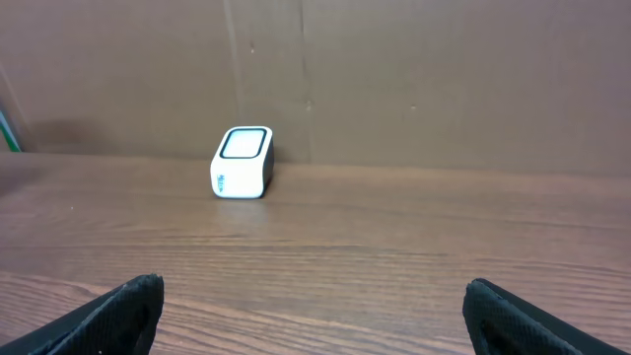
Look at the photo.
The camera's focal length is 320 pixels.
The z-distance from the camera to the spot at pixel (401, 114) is 57.9 centimetres.
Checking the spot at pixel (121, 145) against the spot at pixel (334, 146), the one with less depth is the spot at pixel (334, 146).
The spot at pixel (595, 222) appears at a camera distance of 42.6 centimetres.
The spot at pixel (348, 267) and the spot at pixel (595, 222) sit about 34.5 centimetres from each other.
